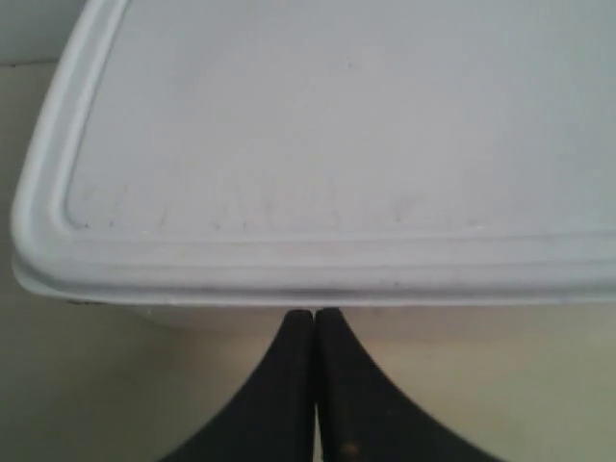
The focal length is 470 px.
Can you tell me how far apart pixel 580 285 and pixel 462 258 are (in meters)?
0.02

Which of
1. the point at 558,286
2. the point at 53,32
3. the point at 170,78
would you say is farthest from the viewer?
the point at 53,32

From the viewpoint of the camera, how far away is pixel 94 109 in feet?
0.47

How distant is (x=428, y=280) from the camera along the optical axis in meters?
0.10

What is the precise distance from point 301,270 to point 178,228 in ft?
0.11

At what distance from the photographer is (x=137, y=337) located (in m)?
0.17

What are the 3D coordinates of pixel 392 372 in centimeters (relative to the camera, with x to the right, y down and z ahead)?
(2.7, 5.1, 15.3)

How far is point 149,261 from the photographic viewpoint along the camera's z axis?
0.372 feet

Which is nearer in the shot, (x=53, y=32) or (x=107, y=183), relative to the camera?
(x=107, y=183)

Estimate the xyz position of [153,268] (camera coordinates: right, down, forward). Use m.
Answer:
(-0.036, 0.013, 0.112)

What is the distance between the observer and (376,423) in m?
0.07

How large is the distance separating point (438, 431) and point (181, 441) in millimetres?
114

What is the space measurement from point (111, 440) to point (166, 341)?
3.5 centimetres

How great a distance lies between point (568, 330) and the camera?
0.493ft

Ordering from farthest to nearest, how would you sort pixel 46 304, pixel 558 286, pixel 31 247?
pixel 46 304 > pixel 31 247 > pixel 558 286

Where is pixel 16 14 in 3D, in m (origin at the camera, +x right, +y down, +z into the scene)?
(-0.148, -0.101, 0.244)

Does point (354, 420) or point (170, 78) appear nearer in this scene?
point (354, 420)

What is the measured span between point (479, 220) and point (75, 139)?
0.11 metres

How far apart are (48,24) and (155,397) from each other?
0.658 feet

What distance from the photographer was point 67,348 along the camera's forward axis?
0.18 meters

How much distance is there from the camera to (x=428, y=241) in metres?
0.11

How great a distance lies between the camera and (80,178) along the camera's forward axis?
0.431 ft

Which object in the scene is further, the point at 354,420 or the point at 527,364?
the point at 527,364
